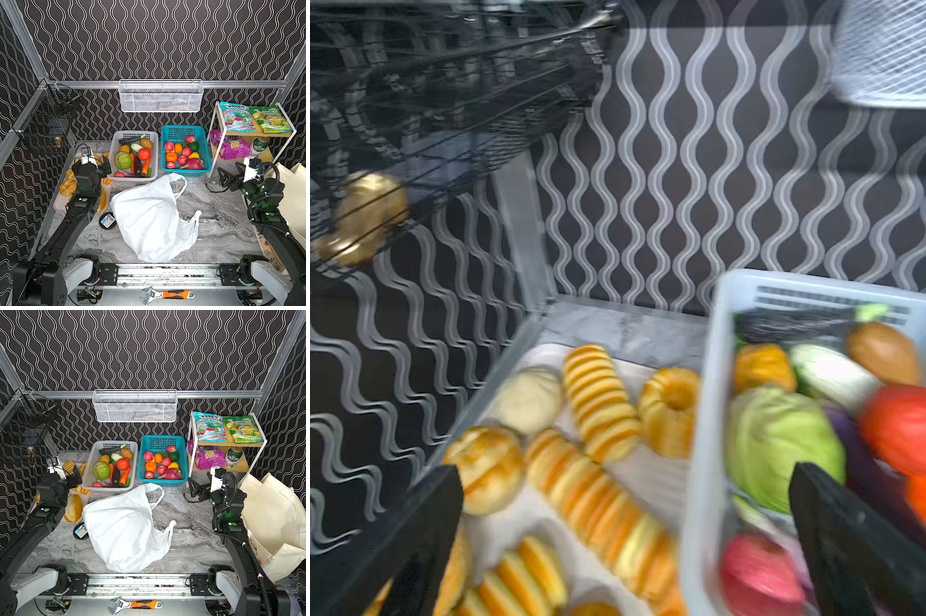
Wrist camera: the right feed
Looking at this frame, how far are the fingertips from the bread at (x=596, y=400)? Measure in cm. Just the number.
28.3

